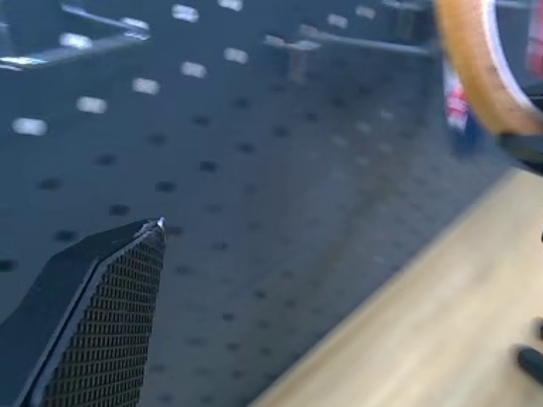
As seen in the photo, which lies farther from the camera: the spot at column 221, row 126 or the tape at column 467, row 4? Answer in a sentence.
Answer:
The spot at column 221, row 126 is the farther one.
Say the depth of the spot at column 370, row 343. Roughly is fine. Tell me briefly.
Answer:
Estimated at 394 millimetres.
What distance is the spot at column 363, row 146 from the camera at? Roughly is fine. Answer in a sentence.
Answer:
The spot at column 363, row 146 sits about 337 millimetres away.
hey which is further back, the spot at column 253, row 141 or the spot at column 366, row 319
Answer in a sentence.
Answer:
The spot at column 366, row 319 sits farther back.
Please report the distance between the lens and the spot at column 54, row 383. Roughly is fine. Tell me briefly.
Answer:
Somewhere near 63 millimetres.
Looking at this photo, what's the depth of the spot at column 245, row 246? Roughly is fine. Answer in a sentence.
Answer:
Its depth is about 293 millimetres.
How much is the distance from the spot at column 253, row 141 to the spot at column 245, row 246? Roughly is fine. Tell me briefly.
Answer:
Straight line: 60 millimetres.
Estimate the real-world distance between the spot at column 366, row 319 and the tape at column 467, row 4. Roughly is fine. Tell me briefly.
Answer:
Roughly 274 millimetres.
